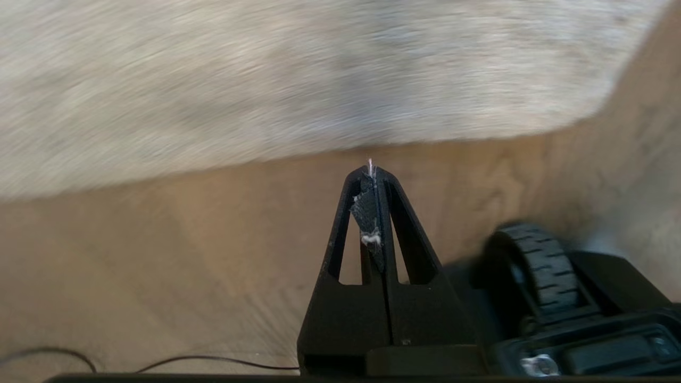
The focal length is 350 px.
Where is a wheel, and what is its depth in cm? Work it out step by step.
Pixel: (545, 272)
Endpoints: (516, 224), (565, 309)
Size in pixels = sqrt((565 - 516)**2 + (309 - 224)**2) = 98 px
Real size ~ 13.1 cm
Distance = focal length * real size / size in pixels = 350 * 13.1 / 98 = 46.8 cm
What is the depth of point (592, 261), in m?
0.49
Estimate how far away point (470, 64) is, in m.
0.31
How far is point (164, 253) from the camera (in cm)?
45.4
